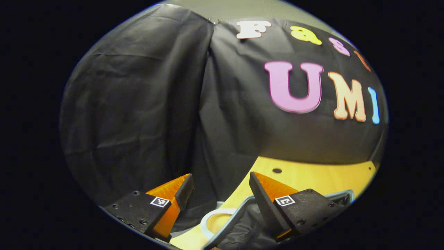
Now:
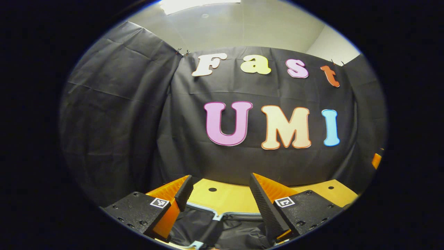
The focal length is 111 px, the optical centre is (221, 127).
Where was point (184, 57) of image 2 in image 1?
[217, 25]
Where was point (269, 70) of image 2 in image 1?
[320, 42]
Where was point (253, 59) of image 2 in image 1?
[300, 30]
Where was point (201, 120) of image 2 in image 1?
[262, 82]
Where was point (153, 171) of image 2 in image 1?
[195, 152]
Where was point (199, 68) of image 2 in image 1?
[244, 32]
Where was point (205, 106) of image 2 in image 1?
[266, 66]
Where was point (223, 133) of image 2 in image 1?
[293, 97]
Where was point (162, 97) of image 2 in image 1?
[203, 60]
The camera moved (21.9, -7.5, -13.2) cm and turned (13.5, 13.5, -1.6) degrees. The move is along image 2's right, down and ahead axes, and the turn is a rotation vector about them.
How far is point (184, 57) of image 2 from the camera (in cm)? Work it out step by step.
In image 1: (217, 25)
Lens distortion: too large to triangulate
Depth by eye ~ 84.3 cm
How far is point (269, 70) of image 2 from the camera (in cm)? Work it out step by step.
In image 1: (320, 42)
Lens distortion: too large to triangulate
Depth by eye ~ 63.9 cm
